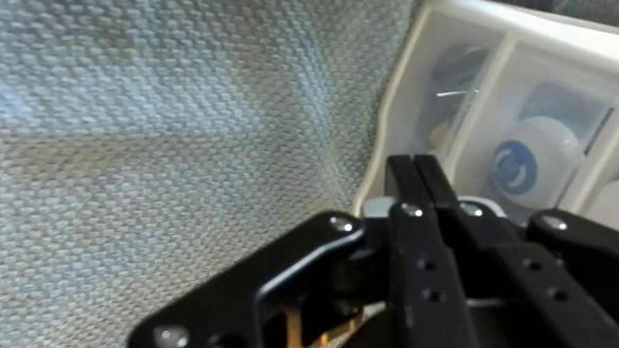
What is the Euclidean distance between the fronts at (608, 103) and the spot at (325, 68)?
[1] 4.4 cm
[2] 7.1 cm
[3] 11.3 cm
3
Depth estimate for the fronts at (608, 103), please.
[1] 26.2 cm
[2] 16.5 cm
2
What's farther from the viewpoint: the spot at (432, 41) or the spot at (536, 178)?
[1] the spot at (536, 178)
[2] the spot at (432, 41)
2
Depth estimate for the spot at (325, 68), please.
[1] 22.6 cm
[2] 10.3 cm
1
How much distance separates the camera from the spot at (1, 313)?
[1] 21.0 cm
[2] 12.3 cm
1
